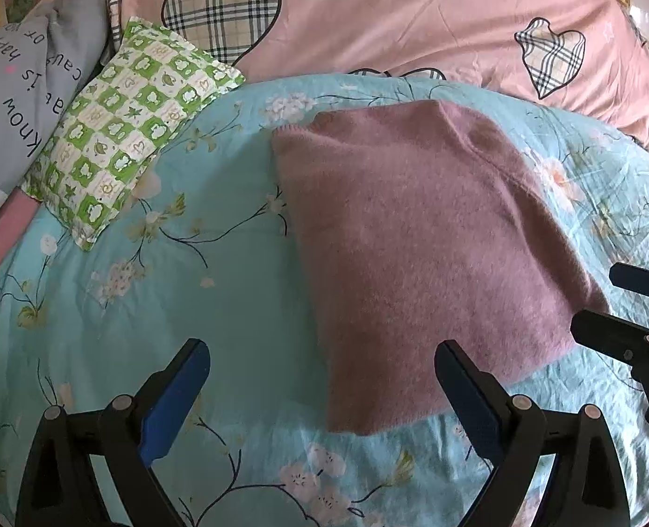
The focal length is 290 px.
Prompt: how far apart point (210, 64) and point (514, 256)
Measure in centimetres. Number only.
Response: 48.9

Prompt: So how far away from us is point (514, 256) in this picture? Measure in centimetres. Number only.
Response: 17.3

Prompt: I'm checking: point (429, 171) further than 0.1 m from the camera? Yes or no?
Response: yes

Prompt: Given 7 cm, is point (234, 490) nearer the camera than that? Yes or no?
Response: no

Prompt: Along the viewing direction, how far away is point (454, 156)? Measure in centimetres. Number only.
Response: 23.0

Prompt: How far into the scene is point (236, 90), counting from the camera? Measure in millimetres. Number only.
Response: 391

